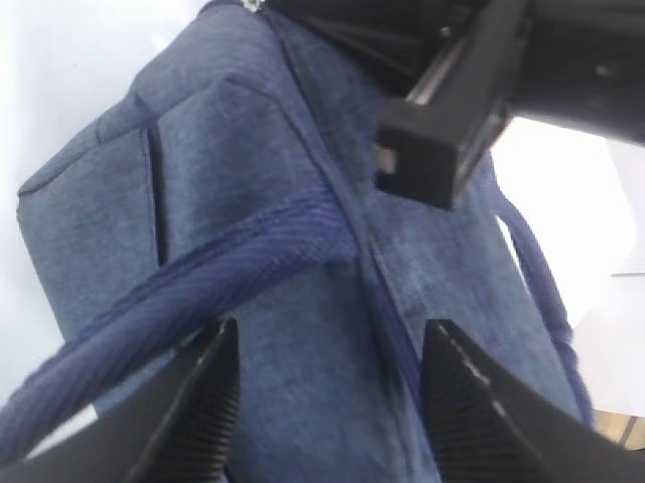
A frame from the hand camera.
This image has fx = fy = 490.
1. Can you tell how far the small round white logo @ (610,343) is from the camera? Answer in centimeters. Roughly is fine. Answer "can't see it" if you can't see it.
can't see it
2. camera to point (476,453) distance pls
Answer in centimeters. Roughly is fine.
8 cm
3. How far does point (335,409) lie from the point of view of this shot? Answer in centimeters. Roughly is fine.
13 cm
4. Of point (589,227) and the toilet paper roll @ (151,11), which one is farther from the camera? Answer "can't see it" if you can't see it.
can't see it
